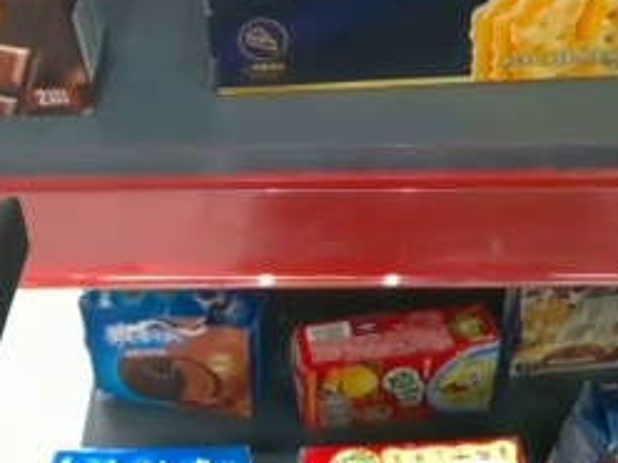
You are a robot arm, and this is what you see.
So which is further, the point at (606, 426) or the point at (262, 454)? The point at (262, 454) lies farther out.
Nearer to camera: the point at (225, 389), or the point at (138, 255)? The point at (138, 255).
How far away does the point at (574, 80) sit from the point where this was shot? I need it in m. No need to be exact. About 0.28 m from the camera.
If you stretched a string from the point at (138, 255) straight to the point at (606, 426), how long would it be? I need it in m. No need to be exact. I'd say 0.32 m.
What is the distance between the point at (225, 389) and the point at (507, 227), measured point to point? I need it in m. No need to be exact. I get 0.38 m.
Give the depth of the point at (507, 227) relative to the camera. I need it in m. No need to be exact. 0.27 m or so.
